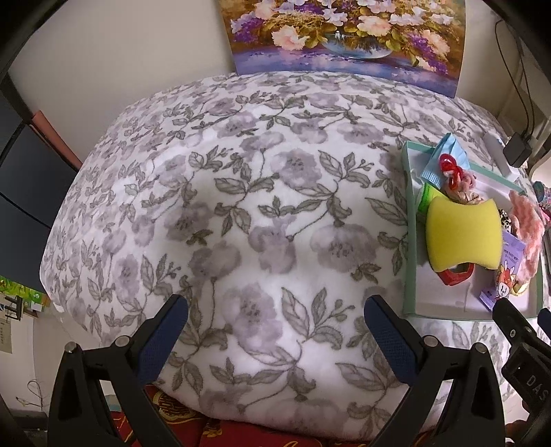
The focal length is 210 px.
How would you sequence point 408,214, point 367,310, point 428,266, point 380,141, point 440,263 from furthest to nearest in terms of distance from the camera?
point 380,141 → point 408,214 → point 428,266 → point 440,263 → point 367,310

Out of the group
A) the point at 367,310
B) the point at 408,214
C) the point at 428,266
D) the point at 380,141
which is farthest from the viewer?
the point at 380,141

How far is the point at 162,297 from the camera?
0.231 meters

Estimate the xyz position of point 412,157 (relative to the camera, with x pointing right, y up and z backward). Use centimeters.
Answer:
(20.1, 11.6, -24.7)

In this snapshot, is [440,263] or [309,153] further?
[309,153]

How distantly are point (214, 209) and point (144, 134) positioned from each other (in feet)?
1.133

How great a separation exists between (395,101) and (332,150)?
0.723ft

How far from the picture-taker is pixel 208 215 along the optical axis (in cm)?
26.6

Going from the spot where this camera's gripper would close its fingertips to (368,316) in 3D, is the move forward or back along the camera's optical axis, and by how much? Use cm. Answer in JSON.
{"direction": "back", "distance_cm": 3.0}

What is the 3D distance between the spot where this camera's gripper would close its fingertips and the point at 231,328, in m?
0.107

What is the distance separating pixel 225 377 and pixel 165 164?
0.343 meters

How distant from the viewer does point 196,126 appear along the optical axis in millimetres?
359

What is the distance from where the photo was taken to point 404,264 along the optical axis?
20.1cm

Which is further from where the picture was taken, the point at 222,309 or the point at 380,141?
the point at 380,141

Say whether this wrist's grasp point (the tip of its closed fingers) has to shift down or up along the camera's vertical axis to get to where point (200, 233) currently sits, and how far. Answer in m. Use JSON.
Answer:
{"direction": "up", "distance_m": 0.039}

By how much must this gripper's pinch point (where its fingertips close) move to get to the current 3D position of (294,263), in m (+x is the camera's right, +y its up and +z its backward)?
(0.022, 0.006, -0.092)

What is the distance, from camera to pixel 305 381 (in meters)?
0.172

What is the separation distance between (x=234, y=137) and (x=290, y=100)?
12.4 centimetres

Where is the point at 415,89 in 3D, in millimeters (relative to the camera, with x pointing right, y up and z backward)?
(335, 348, -325)

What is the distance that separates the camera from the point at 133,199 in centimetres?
30.9

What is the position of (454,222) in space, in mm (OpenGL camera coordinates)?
(173, 14, -149)

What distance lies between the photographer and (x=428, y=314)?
0.172 metres

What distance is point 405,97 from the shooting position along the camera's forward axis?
0.307 meters

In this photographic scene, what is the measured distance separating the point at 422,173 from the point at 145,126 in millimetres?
599

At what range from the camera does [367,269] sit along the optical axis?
0.207 m

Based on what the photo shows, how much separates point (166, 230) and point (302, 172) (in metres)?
0.203
